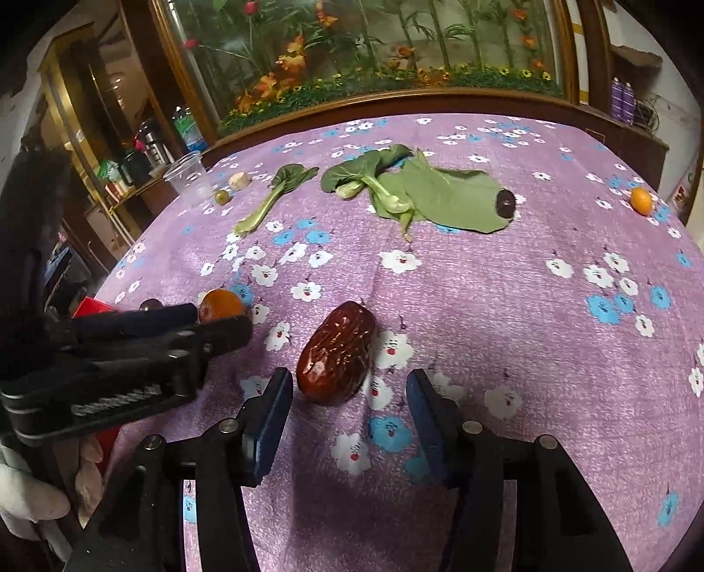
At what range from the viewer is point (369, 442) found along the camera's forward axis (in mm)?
112

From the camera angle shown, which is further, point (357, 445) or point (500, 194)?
point (500, 194)

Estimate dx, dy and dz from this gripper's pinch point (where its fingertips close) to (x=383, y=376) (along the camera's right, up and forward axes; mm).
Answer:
(17, -1, 3)

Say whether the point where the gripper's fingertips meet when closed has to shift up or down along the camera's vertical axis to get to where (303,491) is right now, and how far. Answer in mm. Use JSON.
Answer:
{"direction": "down", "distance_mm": 50}

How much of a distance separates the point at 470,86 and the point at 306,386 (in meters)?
1.278

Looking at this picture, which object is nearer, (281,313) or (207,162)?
(281,313)

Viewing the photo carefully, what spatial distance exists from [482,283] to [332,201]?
0.173 m

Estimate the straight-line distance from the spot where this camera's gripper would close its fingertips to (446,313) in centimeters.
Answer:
6.6

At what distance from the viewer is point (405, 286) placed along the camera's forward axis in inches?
6.53

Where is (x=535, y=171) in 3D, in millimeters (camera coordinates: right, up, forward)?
(218, 153, 230)

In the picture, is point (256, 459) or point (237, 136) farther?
point (237, 136)

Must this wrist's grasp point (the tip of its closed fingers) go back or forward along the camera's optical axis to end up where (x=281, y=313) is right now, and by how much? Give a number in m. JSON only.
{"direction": "forward", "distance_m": 0.046}

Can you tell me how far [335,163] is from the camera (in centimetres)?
33.9

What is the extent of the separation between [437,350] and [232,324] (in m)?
0.110

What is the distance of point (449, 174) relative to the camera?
0.245m

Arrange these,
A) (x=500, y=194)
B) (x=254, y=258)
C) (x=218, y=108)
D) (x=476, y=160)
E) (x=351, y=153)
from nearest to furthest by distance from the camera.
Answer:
(x=500, y=194)
(x=254, y=258)
(x=476, y=160)
(x=351, y=153)
(x=218, y=108)

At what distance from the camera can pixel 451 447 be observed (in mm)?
68

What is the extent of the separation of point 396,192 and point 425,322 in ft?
0.441

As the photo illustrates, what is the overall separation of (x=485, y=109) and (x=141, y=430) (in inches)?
52.45

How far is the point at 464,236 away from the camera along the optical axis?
7.24 inches

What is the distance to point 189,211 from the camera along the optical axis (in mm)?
394

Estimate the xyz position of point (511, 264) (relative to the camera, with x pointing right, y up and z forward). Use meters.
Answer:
(0.111, 0.026, 0.157)

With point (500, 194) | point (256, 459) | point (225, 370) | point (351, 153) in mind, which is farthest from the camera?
point (351, 153)

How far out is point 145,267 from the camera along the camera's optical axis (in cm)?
31.2

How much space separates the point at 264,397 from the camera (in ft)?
0.308

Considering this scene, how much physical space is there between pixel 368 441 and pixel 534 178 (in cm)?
29.9

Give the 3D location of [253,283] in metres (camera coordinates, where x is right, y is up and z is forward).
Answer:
(-0.075, 0.016, 0.204)
